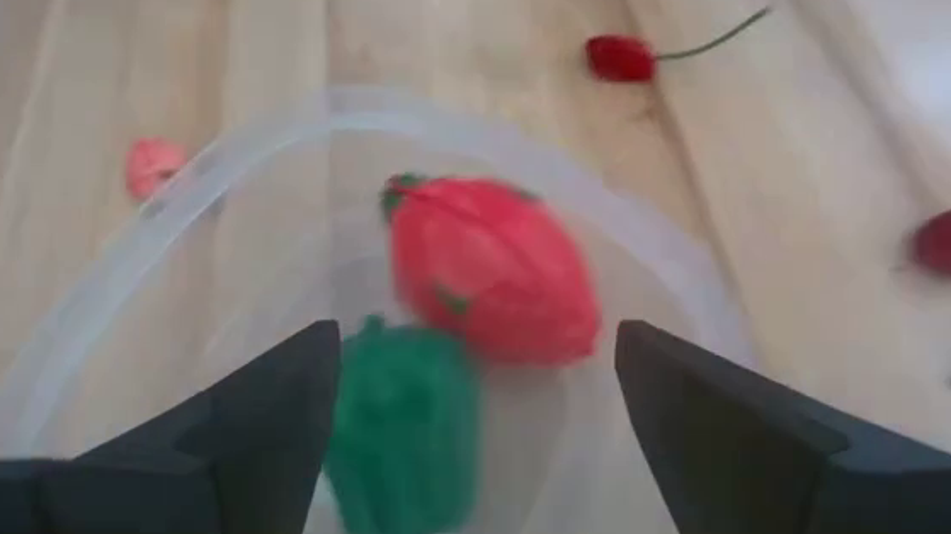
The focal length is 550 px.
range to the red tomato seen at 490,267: 14.3 cm
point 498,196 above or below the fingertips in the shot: above
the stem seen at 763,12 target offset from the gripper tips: right by 13.1 cm, then up by 6.6 cm, then forward by 16.1 cm
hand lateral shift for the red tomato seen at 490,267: right by 0.4 cm
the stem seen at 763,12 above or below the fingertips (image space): above
